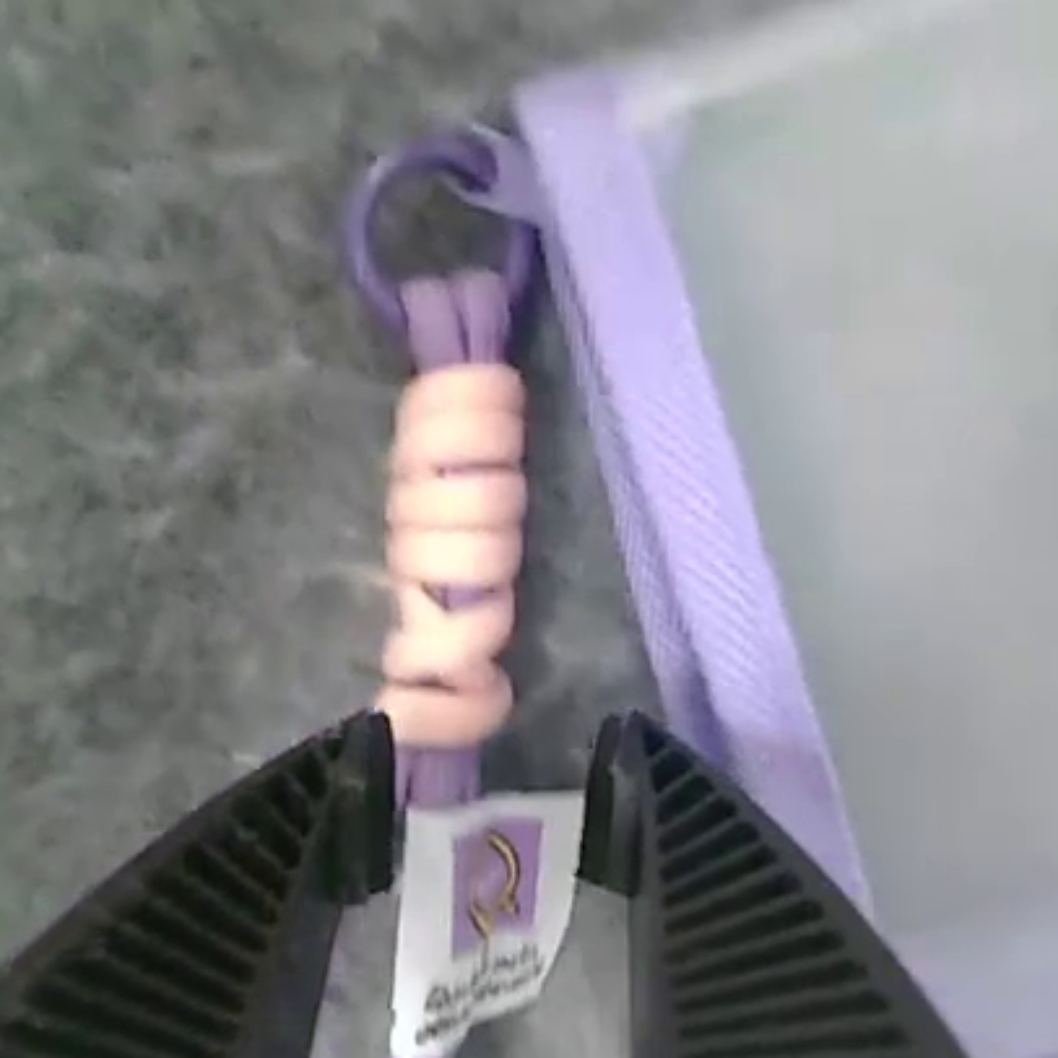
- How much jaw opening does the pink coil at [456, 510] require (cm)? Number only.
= 1.5
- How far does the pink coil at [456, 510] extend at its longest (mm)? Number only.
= 42
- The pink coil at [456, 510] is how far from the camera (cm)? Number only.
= 12.4
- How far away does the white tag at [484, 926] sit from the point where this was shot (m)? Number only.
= 0.138
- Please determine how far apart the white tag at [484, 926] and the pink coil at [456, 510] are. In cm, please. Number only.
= 5.1
